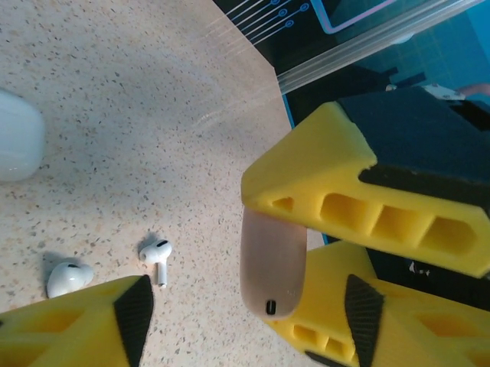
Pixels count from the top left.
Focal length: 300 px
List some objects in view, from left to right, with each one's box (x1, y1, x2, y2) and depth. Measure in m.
white wireless earbud: [47, 262, 93, 298]; 0.148 m
white wireless earbud: [139, 240, 172, 287]; 0.208 m

